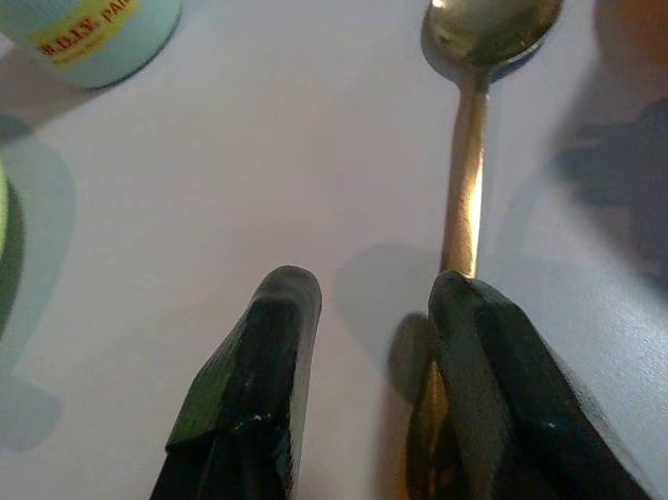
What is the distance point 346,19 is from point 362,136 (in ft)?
0.17

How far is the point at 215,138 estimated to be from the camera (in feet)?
0.50

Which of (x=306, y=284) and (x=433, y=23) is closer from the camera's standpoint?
(x=306, y=284)

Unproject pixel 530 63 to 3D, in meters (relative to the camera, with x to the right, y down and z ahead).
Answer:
(0.059, -0.056, 0.126)

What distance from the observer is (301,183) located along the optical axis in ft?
0.44

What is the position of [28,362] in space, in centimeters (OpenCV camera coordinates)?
(-10.2, 3.8, 14.4)

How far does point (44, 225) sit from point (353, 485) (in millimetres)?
147

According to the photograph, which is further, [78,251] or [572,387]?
[78,251]

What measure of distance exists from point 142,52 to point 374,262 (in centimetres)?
13.5

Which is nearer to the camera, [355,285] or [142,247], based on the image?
[355,285]

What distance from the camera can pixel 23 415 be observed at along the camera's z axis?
0.447 feet

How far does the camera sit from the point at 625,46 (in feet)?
0.39

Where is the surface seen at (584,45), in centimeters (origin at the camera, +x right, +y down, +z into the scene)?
(7.3, -6.0, 12.4)

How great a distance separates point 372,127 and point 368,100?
0.036ft

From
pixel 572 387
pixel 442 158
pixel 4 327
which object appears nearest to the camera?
pixel 572 387

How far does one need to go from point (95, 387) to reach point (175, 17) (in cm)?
14.7

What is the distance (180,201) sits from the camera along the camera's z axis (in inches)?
5.80

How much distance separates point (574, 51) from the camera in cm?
12.4

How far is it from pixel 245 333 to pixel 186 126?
11.4 cm

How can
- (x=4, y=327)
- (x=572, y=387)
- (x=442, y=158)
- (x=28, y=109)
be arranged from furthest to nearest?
(x=28, y=109) → (x=4, y=327) → (x=442, y=158) → (x=572, y=387)

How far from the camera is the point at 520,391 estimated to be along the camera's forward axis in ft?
0.20

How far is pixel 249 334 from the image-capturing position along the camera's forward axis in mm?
72

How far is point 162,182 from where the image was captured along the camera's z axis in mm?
154
